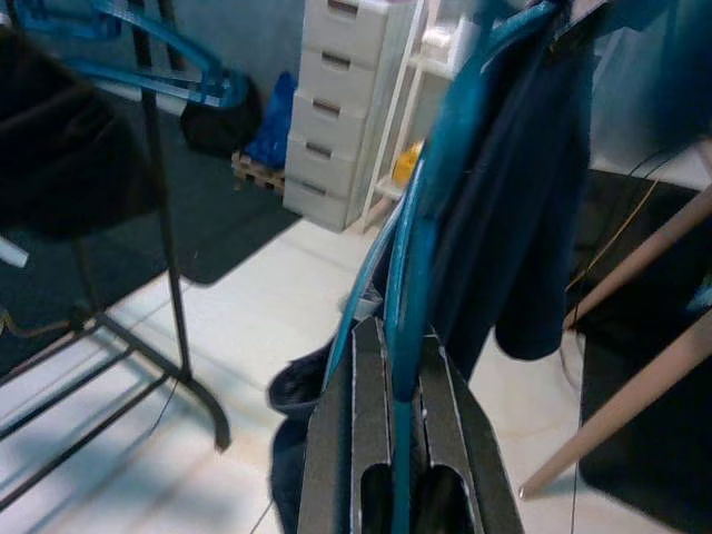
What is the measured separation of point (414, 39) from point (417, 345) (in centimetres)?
136.2

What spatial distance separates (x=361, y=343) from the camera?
84mm

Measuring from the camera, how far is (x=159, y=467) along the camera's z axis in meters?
0.93

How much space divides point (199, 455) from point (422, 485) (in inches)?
40.50

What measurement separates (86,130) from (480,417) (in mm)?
437

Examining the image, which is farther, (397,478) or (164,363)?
(164,363)

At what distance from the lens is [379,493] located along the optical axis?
0.216ft

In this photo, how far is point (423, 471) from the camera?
0.07 meters

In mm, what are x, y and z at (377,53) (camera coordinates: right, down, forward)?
(42, -567, 1209)

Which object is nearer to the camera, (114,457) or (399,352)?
(399,352)

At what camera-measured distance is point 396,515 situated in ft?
0.23

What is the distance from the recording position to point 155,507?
0.87 meters

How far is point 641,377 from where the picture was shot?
0.83m

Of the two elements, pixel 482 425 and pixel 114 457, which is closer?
pixel 482 425

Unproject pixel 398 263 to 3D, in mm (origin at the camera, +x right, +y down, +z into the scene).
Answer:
(7, -1, 85)

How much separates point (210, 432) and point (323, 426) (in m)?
1.05

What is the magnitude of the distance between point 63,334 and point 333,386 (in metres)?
1.29

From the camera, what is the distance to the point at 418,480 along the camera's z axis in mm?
70

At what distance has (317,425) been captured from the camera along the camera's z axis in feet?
0.24

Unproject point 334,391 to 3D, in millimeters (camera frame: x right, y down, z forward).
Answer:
(-5, 21, 77)

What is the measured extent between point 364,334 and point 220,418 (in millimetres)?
982
